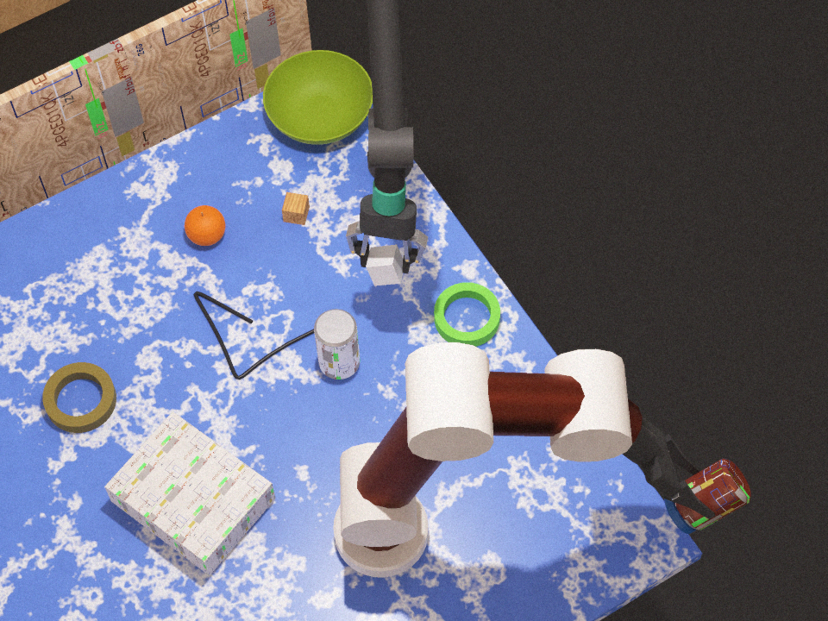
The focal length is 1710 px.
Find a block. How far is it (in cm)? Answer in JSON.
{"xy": [385, 265], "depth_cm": 257.9}
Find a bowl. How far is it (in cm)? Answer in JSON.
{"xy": [317, 97], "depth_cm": 296.7}
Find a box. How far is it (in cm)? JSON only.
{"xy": [191, 492], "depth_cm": 255.8}
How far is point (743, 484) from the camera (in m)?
2.478
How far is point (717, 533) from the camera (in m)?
3.473
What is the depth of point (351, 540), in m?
2.445
